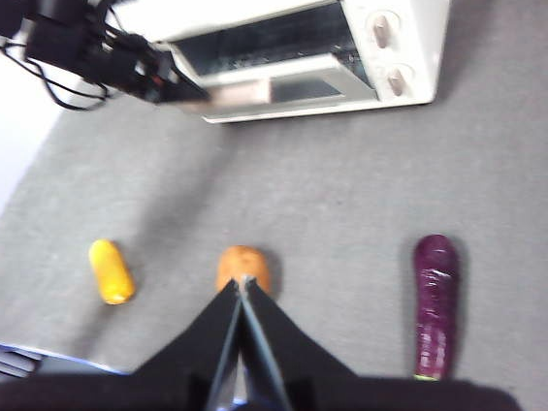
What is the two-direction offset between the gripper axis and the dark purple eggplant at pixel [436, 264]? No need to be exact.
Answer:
7 inches right and 5 inches down.
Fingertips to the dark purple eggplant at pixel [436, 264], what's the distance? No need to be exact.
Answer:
14 inches.
